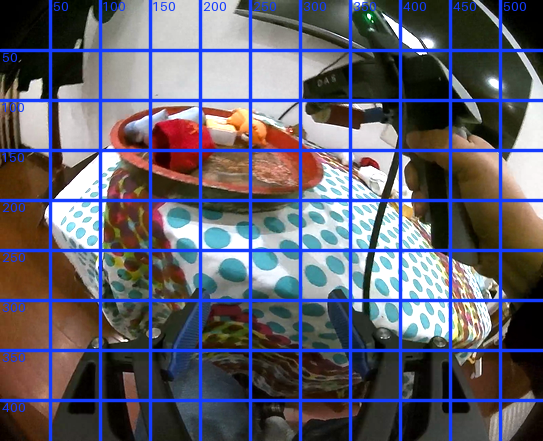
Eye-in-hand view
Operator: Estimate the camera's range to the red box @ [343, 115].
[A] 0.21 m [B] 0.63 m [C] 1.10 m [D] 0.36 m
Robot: A
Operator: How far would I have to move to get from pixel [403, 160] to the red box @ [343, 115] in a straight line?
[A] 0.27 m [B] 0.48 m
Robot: B
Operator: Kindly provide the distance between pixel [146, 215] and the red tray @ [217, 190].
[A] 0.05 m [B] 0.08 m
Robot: B
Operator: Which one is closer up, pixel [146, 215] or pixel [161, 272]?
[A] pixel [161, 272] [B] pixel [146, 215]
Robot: B
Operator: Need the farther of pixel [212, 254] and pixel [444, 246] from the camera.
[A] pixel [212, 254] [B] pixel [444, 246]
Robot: A
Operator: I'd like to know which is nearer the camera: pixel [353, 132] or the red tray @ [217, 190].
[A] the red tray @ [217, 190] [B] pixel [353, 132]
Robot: A
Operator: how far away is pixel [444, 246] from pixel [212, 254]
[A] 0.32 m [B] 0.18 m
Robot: B
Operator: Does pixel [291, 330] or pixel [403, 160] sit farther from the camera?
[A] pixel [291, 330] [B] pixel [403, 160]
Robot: B
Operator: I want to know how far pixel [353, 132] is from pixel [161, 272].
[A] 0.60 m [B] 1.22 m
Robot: A
